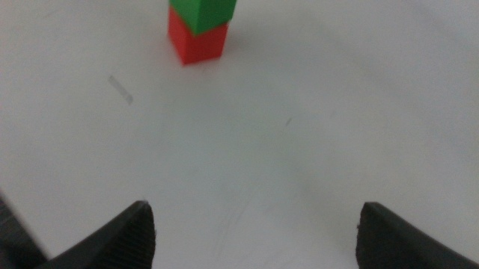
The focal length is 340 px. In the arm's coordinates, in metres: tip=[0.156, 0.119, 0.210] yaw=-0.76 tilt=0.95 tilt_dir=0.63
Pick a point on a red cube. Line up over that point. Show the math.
Red cube: pixel (199, 41)
Spot straight below the gripper: below the image
Gap right in the image ≈ -0.016 m
Gap up in the image ≈ 0.250 m
Image right, in the arm's axes = (cos(yaw), sin(yaw)) = (cos(-0.76), sin(-0.76)) = (0.725, -0.689)
Image up, in the arm's axes = (-sin(yaw), cos(yaw)) = (0.689, 0.725)
Move = gap right × image right + gap up × image up = -0.016 × (0.725, -0.689) + 0.250 × (0.689, 0.725) = (0.161, 0.192) m
Goal = tip + move = (0.156, 0.119) + (0.161, 0.192) = (0.317, 0.311) m
Distance to move = √(0.161² + 0.192²) = 0.251 m
Lined up to begin with (within 0.02 m)? 0.251 ≥ 0.02, so no
